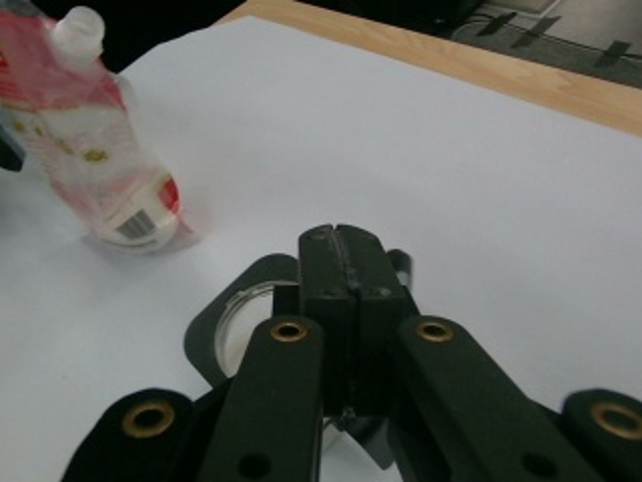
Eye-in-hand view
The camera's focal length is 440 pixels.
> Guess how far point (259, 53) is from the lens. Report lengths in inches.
19.7 in
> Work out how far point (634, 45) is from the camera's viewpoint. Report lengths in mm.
1427 mm
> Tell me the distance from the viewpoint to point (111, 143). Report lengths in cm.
25.0 cm
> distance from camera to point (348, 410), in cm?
8.8 cm
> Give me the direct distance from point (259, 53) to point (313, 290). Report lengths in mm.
479 mm
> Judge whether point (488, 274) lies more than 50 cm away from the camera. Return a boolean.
false
